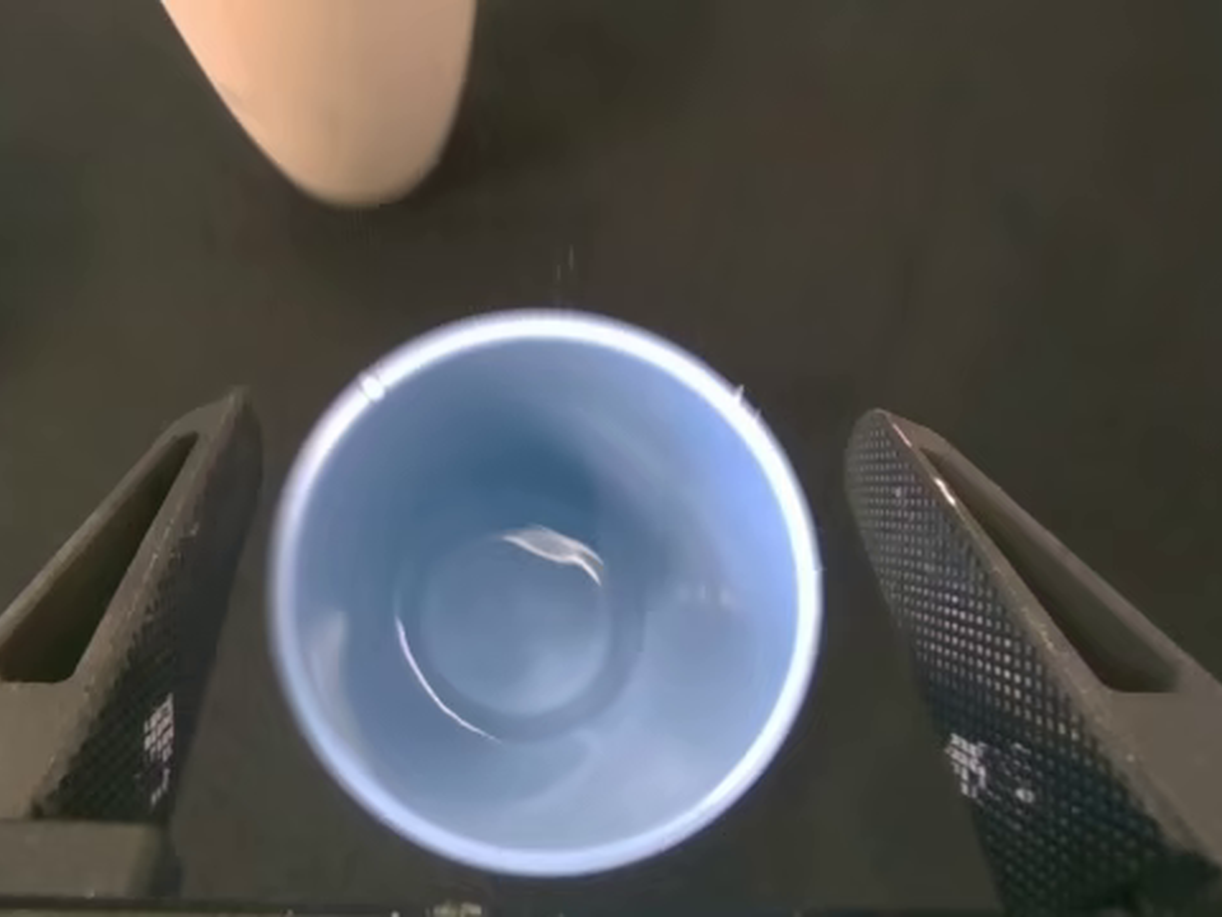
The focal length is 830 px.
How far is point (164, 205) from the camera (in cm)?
24.5
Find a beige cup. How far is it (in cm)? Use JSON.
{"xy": [334, 72], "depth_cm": 17.7}
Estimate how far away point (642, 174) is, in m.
0.250
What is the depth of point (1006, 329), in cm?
24.1
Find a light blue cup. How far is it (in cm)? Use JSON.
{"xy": [543, 561], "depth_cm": 20.8}
